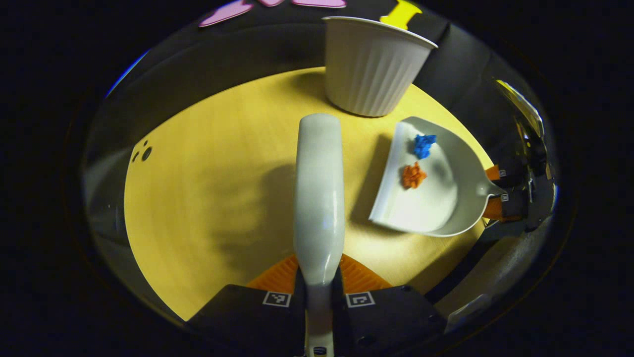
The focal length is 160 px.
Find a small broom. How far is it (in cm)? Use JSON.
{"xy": [319, 188], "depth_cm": 10.0}
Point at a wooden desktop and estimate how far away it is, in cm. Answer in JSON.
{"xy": [213, 198], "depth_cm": 21.3}
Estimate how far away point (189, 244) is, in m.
0.183
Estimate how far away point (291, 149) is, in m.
0.252
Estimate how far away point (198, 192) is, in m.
0.214
